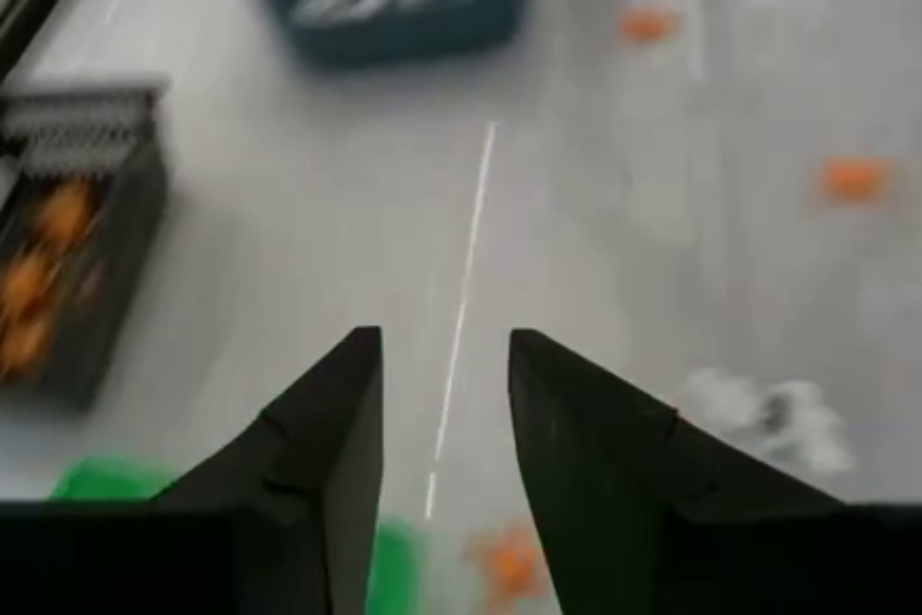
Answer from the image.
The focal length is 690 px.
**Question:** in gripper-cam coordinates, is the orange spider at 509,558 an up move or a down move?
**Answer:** down

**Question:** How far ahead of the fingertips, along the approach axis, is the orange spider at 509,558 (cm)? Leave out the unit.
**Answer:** 8.0

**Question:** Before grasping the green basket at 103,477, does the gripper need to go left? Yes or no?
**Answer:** yes

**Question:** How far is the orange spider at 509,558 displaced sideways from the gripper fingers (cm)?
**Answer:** 3.1 to the right

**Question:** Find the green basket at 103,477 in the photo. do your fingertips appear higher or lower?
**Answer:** higher

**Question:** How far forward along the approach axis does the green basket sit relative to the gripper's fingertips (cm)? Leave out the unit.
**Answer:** 7.2

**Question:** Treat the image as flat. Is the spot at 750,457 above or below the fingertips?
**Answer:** below

